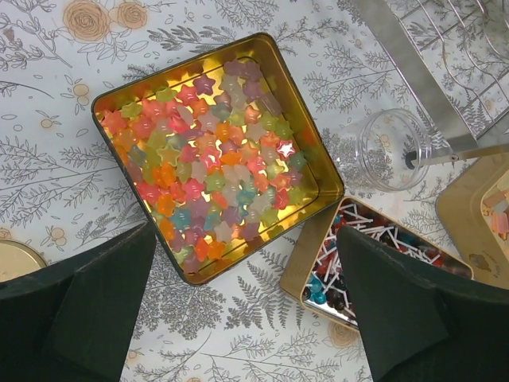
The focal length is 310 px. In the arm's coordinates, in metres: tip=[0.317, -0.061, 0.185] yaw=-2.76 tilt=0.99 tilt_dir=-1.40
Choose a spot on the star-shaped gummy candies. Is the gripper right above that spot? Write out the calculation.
Star-shaped gummy candies: pixel (211, 163)
Going straight down, the gripper lands at: (197, 225)
Error right in the picture ≈ 0.010 m
Error up in the picture ≈ 0.058 m
Picture right, in the arm's axes = (cos(yaw), sin(yaw)) = (cos(-2.76), sin(-2.76)) = (-0.928, -0.372)
Picture up, in the arm's axes = (-sin(yaw), cos(yaw)) = (0.372, -0.928)
Move = error right × picture right + error up × picture up = 0.010 × (-0.928, -0.372) + 0.058 × (0.372, -0.928) = (0.012, -0.058) m
New position = tip + move = (0.317, -0.061) + (0.012, -0.058) = (0.329, -0.119) m
Length of the move = √(0.012² + (-0.058)²) = 0.059 m
Lined up (within 0.02 m)? 0.059 ≥ 0.02, so no
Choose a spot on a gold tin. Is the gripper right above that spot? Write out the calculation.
Gold tin: pixel (322, 171)
Going straight down, the gripper lands at: (197, 225)
Error right in the picture ≈ 0.120 m
Error up in the picture ≈ 0.054 m
Picture right, in the arm's axes = (cos(yaw), sin(yaw)) = (cos(-2.76), sin(-2.76)) = (-0.928, -0.372)
Picture up, in the arm's axes = (-sin(yaw), cos(yaw)) = (0.372, -0.928)
Move = error right × picture right + error up × picture up = 0.120 × (-0.928, -0.372) + 0.054 × (0.372, -0.928) = (-0.091, -0.095) m
New position = tip + move = (0.317, -0.061) + (-0.091, -0.095) = (0.226, -0.156) m
Length of the move = √((-0.091)² + (-0.095)²) = 0.132 m
Lined up (within 0.02 m)? 0.132 ≥ 0.02, so no
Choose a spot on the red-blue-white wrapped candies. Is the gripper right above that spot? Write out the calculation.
Red-blue-white wrapped candies: pixel (319, 298)
Going straight down, the gripper lands at: (197, 225)
Error right in the picture ≈ 0.128 m
Error up in the picture ≈ -0.076 m
Picture right, in the arm's axes = (cos(yaw), sin(yaw)) = (cos(-2.76), sin(-2.76)) = (-0.928, -0.372)
Picture up, in the arm's axes = (-sin(yaw), cos(yaw)) = (0.372, -0.928)
Move = error right × picture right + error up × picture up = 0.128 × (-0.928, -0.372) + (-0.076) × (0.372, -0.928) = (-0.147, 0.023) m
New position = tip + move = (0.317, -0.061) + (-0.147, 0.023) = (0.170, -0.038) m
Length of the move = √((-0.147)² + 0.023²) = 0.149 m
Lined up (within 0.02 m)? 0.149 ≥ 0.02, so no
